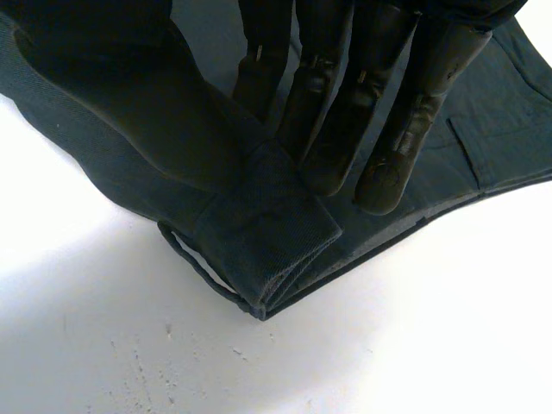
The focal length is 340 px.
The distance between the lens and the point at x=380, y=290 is 19.2cm.
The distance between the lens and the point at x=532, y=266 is 23.3cm.
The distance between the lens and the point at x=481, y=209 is 23.7cm.
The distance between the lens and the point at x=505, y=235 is 23.4cm.
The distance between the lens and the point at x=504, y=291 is 21.6cm.
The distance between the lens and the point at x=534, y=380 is 20.0cm.
